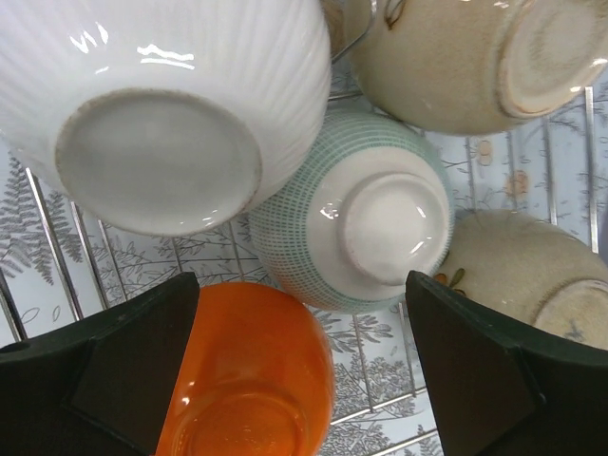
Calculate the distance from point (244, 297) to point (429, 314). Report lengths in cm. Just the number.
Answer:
9.6
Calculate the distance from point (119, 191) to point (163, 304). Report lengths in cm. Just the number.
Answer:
3.6
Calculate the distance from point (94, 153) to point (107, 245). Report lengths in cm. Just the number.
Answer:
13.1
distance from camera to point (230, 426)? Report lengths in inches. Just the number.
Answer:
6.0
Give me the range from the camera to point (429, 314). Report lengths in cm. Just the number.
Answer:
12.0
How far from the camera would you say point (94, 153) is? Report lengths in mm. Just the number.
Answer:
93
